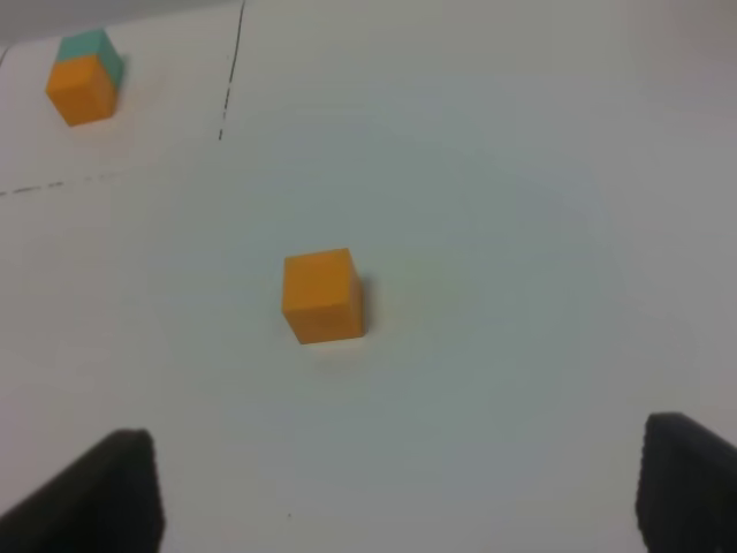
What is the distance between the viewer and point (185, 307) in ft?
1.541

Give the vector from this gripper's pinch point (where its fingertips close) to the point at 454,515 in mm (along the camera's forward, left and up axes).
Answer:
(237, -40, -89)

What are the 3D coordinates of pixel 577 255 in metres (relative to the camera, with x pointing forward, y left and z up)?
(0.436, -0.133, 0.016)

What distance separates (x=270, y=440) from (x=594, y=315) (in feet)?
0.666

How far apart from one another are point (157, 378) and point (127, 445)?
344 mm

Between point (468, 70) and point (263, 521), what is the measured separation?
37.8 cm

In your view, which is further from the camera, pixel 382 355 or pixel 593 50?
pixel 593 50

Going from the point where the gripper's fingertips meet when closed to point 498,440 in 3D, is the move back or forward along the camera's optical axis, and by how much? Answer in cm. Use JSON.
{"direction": "forward", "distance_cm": 25.5}

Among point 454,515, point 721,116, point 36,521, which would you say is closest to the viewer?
point 36,521

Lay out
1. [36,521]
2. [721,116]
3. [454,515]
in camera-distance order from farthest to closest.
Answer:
[721,116], [454,515], [36,521]

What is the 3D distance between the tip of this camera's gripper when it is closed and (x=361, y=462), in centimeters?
27.1

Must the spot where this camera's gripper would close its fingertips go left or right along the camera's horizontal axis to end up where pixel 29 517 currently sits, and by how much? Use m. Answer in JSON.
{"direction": "left", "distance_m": 0.047}

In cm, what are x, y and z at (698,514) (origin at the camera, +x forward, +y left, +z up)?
(10.2, -4.8, -3.4)

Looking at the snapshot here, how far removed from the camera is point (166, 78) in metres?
0.632

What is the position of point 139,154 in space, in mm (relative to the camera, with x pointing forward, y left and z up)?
(574, 186, 103)

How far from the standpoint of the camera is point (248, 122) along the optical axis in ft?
1.883

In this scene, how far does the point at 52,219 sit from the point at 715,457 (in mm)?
539

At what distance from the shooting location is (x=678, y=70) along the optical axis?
0.518 metres

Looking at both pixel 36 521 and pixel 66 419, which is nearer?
pixel 36 521

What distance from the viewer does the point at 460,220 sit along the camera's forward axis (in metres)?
0.471

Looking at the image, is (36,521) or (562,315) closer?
(36,521)

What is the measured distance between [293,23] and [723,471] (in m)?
0.623

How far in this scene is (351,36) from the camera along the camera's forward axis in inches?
24.31

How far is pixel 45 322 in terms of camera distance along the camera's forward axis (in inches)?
18.98

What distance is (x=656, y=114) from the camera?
0.495 meters

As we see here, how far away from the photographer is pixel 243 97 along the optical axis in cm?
59.5
